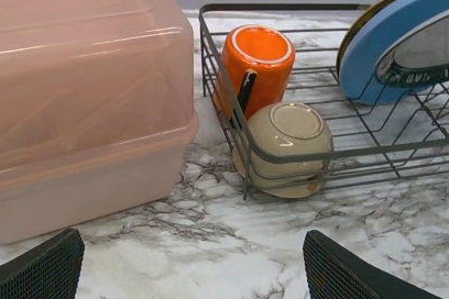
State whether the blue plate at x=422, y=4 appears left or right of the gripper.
right
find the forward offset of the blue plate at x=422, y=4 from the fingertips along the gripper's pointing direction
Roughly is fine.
36 centimeters
